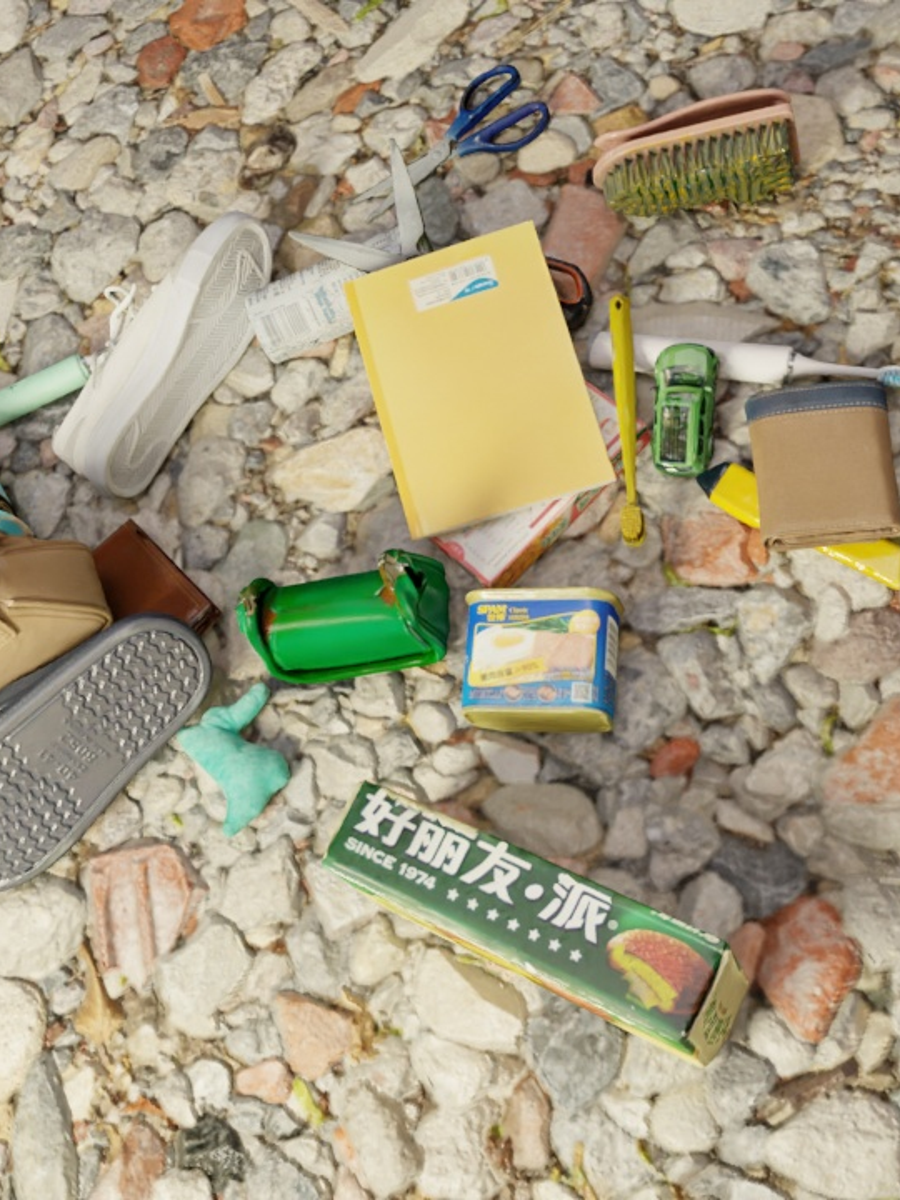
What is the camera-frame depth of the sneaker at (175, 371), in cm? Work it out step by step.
Opposite edges: (264, 226), (83, 478)
Physical size across the view ~ 24.2 cm
Size in pixels = sqrt((264 - 83)**2 + (478 - 226)**2) = 310 px
Focal length ~ 1530 px
Depth = focal length * physical size / size in pixels = 1530 * 24.2 / 310 = 119.4 cm
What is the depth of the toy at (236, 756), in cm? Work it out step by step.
Opposite edges: (206, 711), (261, 813)
Physical size across the view ~ 8.1 cm
Size in pixels = sqrt((261 - 206)**2 + (813 - 711)**2) = 116 px
Depth = focal length * physical size / size in pixels = 1530 * 8.1 / 116 = 106.8 cm
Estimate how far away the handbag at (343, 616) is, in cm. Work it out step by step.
Opposite edges: (238, 626), (449, 587)
Physical size across the view ~ 14.4 cm
Size in pixels = sqrt((449 - 238)**2 + (626 - 587)**2) = 215 px
Depth = focal length * physical size / size in pixels = 1530 * 14.4 / 215 = 102.5 cm
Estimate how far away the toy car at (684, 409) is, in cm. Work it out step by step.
Opposite edges: (687, 342), (678, 477)
Physical size across the view ~ 9.2 cm
Size in pixels = sqrt((687 - 678)**2 + (477 - 342)**2) = 135 px
Depth = focal length * physical size / size in pixels = 1530 * 9.2 / 135 = 104.3 cm
